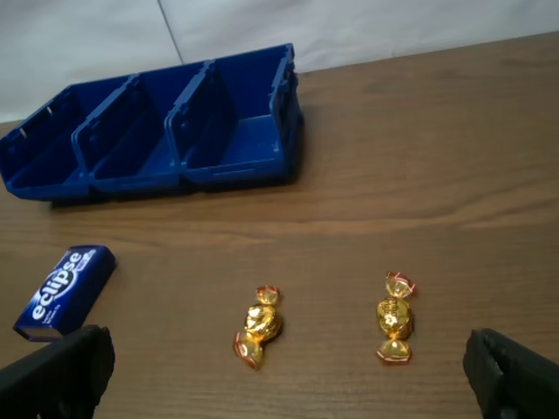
Operator: Which object, point <199, 360> or point <6, 221>, has more distance to the camera?
Robot: point <6, 221>
Operator: Determine whether point <303, 386> or point <481, 161> is closer to the camera.
Robot: point <303, 386>
Operator: For this image, is point <481, 43> less than 1 m away from the camera? Return a boolean.
Robot: true
Operator: what's the real distance point <481, 43> to point <6, 221>
Answer in m.
Robot: 0.631
Operator: What's the z-distance of point <400, 325> from the camera (m)?
Robot: 0.221
Operator: Point <135, 136> to point <400, 325>, how far (m)?
Robot: 0.362
Operator: what depth is point <135, 136> at
Answer in m.
Robot: 0.447
